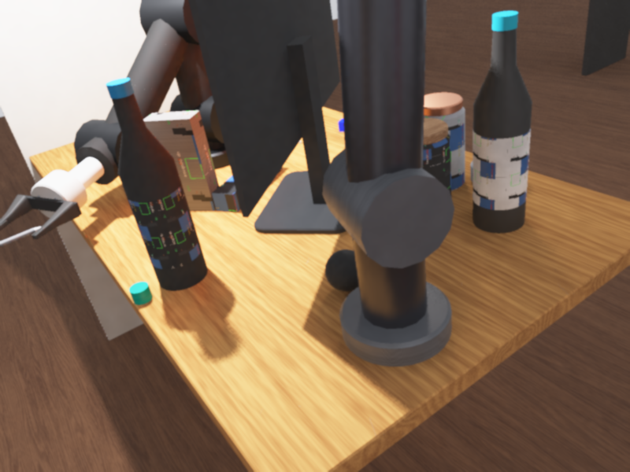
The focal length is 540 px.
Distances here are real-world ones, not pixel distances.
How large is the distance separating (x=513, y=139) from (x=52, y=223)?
0.696 metres

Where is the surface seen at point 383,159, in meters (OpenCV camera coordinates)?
(0.064, -0.071, 0.504)

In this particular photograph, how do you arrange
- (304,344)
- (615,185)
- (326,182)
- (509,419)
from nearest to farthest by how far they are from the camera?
(326,182)
(304,344)
(509,419)
(615,185)

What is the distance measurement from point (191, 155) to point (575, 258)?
0.630 meters

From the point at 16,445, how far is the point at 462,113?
54.97 inches

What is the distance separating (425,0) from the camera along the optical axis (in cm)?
46.1

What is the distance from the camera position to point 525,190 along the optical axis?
78.2 centimetres

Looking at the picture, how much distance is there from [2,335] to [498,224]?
5.765 feet

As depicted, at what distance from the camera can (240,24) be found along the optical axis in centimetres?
65.3

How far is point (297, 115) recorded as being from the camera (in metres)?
0.861

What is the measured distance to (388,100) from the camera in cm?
47.6

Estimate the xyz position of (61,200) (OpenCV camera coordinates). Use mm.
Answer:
(-415, -59, 886)

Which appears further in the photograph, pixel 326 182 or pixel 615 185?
pixel 615 185

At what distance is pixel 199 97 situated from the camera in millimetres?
1113

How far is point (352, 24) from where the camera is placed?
45.5 cm

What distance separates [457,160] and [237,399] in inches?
21.13

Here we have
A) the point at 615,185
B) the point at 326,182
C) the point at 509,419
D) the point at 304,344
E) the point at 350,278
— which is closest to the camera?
the point at 326,182

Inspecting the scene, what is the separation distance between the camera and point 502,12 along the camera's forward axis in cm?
68.4

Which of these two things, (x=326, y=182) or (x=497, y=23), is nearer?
(x=326, y=182)

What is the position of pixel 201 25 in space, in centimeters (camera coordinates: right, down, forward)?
(-11.8, -21.8, 56.2)

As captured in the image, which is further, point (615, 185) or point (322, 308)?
point (615, 185)

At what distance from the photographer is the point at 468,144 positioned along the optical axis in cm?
263.7

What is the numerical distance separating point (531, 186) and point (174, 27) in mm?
712
